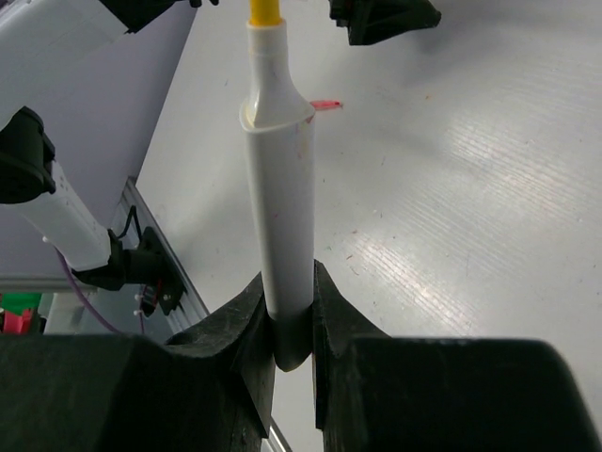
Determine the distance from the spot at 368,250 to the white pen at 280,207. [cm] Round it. approximately 31cm
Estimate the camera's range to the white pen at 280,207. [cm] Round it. approximately 7cm
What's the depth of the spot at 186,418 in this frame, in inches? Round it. approximately 2in
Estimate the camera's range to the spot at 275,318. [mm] approximately 102mm
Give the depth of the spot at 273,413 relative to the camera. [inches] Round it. approximately 18in
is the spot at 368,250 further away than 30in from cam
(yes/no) no
